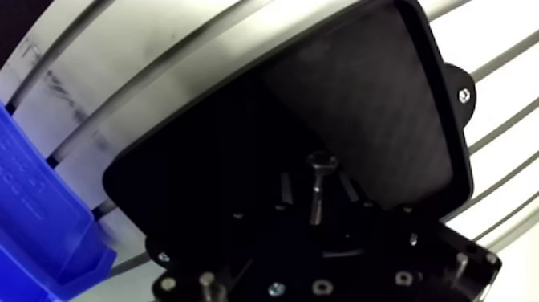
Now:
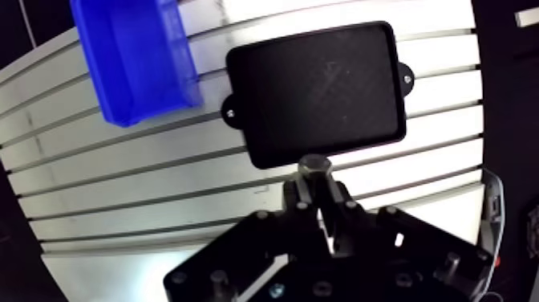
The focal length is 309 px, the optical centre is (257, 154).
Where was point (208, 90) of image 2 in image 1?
[116, 225]
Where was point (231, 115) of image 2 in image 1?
[165, 259]
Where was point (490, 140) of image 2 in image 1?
hidden
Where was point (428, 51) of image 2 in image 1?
[486, 20]
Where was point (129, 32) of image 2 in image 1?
out of view
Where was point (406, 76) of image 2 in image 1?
[461, 91]
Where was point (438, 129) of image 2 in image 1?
[514, 150]
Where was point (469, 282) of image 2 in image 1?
on the gripper
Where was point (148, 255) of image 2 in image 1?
out of view
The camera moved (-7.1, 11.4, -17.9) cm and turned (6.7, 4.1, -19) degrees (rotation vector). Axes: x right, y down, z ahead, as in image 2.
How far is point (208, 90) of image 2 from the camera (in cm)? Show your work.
Match in image 1: (116, 225)
Lens distortion: too large to triangulate
Depth: about 36.8 cm
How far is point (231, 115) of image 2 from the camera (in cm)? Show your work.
Match in image 1: (165, 259)
Lens distortion: too large to triangulate
Depth: about 36.7 cm
